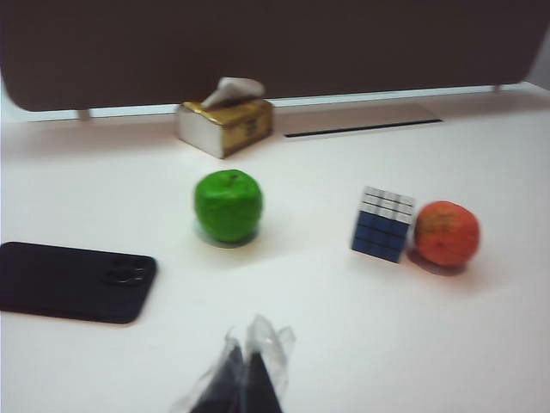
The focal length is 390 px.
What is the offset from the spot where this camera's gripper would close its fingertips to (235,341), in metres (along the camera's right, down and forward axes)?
(-0.032, 0.080, 0.249)

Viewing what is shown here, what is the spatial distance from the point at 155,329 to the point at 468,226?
1.081ft

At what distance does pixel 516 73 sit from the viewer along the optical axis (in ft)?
3.340

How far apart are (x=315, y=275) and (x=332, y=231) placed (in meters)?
0.082

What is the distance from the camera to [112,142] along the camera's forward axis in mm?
612

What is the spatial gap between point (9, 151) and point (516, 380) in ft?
2.210

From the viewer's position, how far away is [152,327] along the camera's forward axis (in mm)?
351

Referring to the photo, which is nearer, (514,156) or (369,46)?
(514,156)

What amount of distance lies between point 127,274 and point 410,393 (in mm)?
278

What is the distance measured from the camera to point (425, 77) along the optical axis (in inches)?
35.58

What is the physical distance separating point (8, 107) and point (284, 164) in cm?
48.6

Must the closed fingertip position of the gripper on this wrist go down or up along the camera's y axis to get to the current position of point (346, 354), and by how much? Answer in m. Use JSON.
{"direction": "down", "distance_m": 0.093}

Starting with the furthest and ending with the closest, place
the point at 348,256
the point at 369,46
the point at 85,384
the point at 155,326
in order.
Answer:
the point at 369,46 > the point at 348,256 > the point at 155,326 > the point at 85,384

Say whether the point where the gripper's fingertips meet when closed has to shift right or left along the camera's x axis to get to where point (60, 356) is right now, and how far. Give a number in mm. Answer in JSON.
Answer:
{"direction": "left", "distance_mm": 172}

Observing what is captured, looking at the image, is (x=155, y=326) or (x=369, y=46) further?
(x=369, y=46)

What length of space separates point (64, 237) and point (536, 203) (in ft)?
2.120

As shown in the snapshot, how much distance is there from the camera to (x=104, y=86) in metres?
0.637

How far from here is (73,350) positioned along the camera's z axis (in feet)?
1.067

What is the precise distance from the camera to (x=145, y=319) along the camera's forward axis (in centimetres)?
35.6

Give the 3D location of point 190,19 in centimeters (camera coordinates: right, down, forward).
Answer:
(-14.7, -30.1, 62.9)

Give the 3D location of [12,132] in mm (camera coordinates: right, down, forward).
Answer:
(-416, -115, 603)

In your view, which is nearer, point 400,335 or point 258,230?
point 400,335

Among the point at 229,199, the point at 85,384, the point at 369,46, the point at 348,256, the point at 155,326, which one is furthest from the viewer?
the point at 369,46

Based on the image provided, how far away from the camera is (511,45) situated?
0.946 meters

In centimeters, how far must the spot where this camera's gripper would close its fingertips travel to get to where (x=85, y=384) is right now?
27.1

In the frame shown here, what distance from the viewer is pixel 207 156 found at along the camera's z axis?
2.000ft

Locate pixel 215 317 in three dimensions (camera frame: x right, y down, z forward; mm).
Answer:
(-63, 103, 367)
